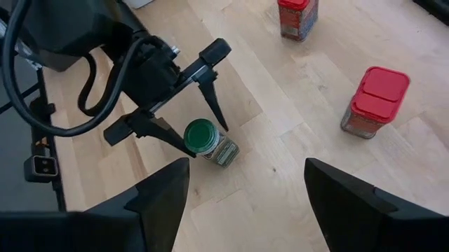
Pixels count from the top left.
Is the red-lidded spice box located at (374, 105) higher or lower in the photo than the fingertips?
Higher.
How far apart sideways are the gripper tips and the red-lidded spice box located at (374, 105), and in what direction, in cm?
16.1 centimetres to the right.
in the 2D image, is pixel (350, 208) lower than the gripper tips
Yes.
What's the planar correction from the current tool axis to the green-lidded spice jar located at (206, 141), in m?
0.033 metres to the left, 0.059 metres down.
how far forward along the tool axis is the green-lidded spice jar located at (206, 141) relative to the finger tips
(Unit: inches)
About 6.2 inches.
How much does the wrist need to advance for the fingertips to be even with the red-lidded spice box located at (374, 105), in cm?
About 15.5 centimetres.
